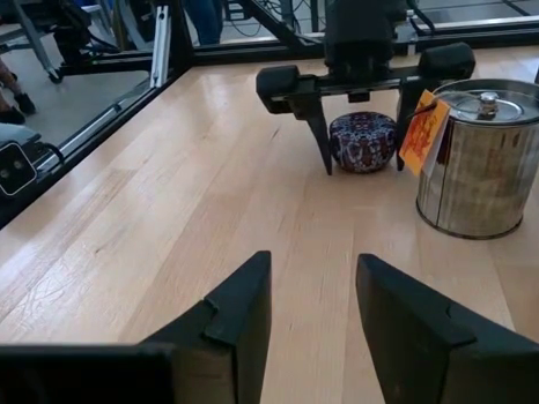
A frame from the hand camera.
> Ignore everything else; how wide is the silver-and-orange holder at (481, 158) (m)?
Roughly 0.068 m
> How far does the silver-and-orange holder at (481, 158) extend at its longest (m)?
Roughly 0.112 m
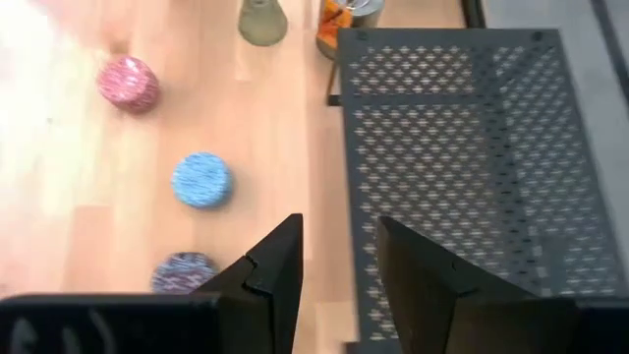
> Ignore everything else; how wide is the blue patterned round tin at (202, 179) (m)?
Roughly 0.066 m
